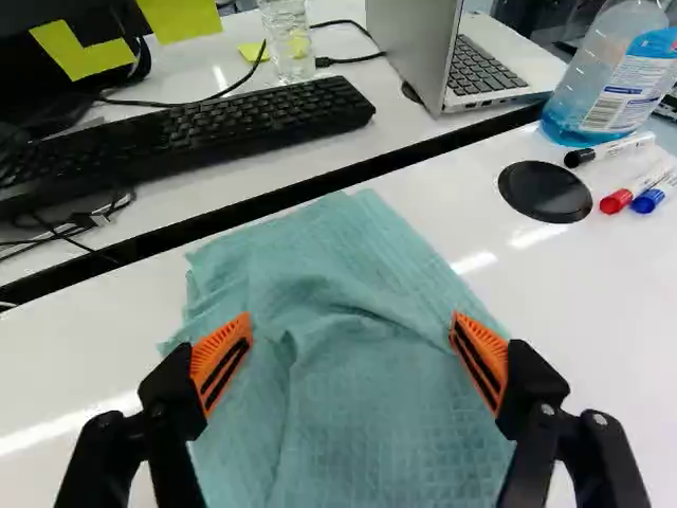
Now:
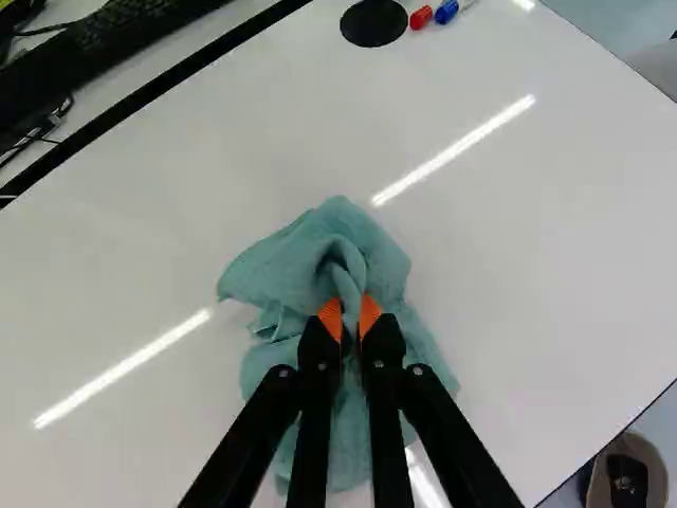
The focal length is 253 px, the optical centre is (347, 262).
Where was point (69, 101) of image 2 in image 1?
[129, 197]
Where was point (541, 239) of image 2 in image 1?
out of view
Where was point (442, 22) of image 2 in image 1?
[645, 212]
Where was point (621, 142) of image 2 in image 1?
out of view
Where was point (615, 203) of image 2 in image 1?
out of view
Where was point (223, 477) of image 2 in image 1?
on the gripper
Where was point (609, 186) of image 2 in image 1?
out of view
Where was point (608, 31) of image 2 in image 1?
out of view
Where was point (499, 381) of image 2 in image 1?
out of view
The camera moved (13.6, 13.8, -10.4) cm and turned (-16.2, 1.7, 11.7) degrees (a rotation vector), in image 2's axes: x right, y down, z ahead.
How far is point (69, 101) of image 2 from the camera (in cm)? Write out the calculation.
Match in image 1: (129, 197)
Lens distortion: too large to triangulate
Depth ≈ 34.2 cm
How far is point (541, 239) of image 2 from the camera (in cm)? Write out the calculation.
Match in image 1: out of view, so can't triangulate
Depth ≈ 24.4 cm
